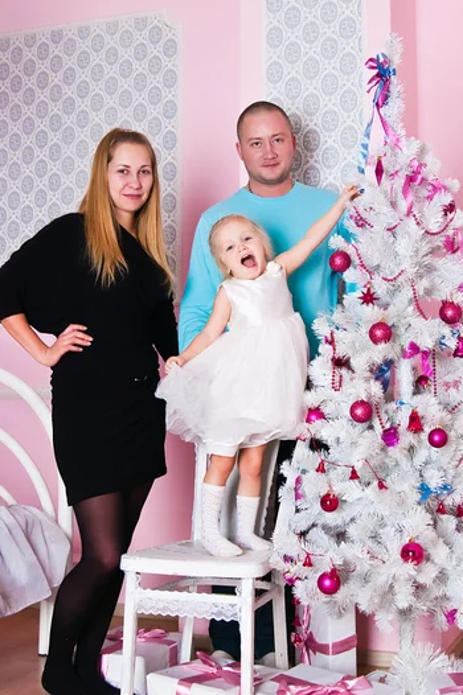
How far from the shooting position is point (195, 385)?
250 cm

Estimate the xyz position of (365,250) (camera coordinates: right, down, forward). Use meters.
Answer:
(0.35, -0.25, 2.42)

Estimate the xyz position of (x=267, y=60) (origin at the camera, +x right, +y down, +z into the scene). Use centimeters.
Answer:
(12, -99, 320)

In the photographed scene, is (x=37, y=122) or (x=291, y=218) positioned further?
(x=37, y=122)

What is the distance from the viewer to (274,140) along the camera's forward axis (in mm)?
2862

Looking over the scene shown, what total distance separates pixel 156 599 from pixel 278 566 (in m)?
0.33

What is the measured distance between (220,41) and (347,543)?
2.15m

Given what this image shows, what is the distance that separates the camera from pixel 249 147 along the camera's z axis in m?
2.90

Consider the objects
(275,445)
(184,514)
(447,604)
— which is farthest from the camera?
(184,514)

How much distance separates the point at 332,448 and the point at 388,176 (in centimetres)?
73

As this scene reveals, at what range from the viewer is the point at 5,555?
276 centimetres

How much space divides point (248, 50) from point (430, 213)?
1182mm

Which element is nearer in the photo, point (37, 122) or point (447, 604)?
point (447, 604)

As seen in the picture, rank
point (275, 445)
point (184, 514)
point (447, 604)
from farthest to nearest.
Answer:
point (184, 514) → point (275, 445) → point (447, 604)

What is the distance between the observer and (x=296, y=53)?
3169 mm

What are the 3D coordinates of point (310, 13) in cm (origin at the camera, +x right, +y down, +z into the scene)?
(27, -113, 317)

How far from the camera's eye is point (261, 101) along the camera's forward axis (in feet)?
10.1

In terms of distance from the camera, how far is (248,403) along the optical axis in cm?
244

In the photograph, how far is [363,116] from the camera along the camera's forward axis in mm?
3054

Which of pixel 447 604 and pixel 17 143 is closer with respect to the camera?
pixel 447 604

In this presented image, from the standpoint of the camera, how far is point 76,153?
12.6ft

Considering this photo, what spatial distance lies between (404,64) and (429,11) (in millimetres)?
274

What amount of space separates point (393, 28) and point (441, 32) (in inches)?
11.5
